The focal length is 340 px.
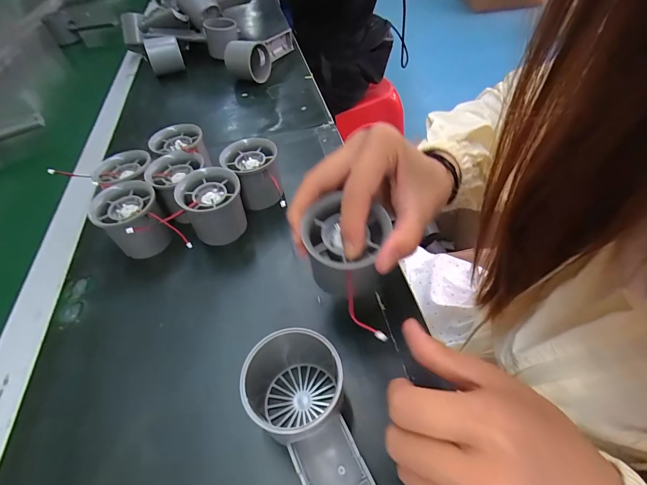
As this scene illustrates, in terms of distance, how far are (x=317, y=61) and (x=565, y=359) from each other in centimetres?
88.4

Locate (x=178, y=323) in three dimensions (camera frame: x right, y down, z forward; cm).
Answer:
(-11.8, 6.6, 27.7)

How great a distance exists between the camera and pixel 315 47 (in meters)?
0.869

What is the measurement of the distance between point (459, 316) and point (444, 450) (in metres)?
0.333

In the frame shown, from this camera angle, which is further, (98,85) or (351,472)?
(98,85)

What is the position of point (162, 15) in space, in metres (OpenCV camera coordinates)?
(-0.277, -0.392, 0.585)

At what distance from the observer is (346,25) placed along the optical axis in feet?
2.801

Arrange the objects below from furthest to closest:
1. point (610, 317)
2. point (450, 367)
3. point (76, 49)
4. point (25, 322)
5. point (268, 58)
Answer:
point (76, 49) > point (268, 58) > point (25, 322) > point (610, 317) > point (450, 367)

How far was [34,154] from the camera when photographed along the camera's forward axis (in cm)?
52.4

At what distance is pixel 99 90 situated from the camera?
898 millimetres

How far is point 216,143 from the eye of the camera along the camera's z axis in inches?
18.33

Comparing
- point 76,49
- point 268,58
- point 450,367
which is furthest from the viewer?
point 76,49

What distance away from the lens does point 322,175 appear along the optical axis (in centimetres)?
22.0

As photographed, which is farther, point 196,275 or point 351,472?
point 196,275

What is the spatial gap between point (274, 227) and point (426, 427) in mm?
241

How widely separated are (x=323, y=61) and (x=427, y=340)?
2.901ft

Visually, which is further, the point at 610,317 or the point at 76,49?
the point at 76,49

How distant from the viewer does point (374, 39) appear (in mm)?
1000

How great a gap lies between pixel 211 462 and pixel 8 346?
0.201 metres

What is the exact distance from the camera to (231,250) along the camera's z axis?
0.325 metres

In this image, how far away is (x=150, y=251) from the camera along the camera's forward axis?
32.6 cm

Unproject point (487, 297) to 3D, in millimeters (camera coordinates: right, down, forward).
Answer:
(139, 47, 286)

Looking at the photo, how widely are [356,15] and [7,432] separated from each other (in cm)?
98.6
